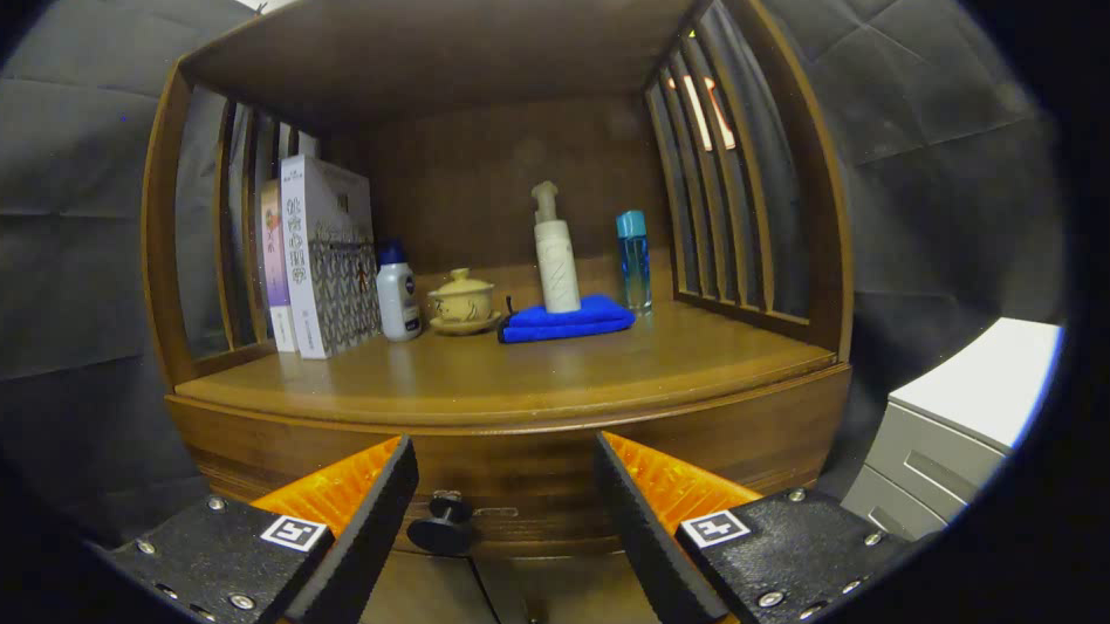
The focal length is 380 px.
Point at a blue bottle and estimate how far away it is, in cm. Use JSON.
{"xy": [628, 223], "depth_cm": 44.4}
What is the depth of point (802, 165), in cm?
19.6
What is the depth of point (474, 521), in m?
0.205
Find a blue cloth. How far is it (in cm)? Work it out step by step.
Location: (540, 324)
Edge pixels: (503, 326), (629, 310)
Size in pixels = √((629 − 503)² + (326 − 310)²) = 127 px
Physical size ≈ 13.3 cm
Depth = focal length × physical size ÷ size in pixels = 380 × 13.3 ÷ 127 = 39.8 cm
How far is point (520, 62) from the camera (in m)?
0.408
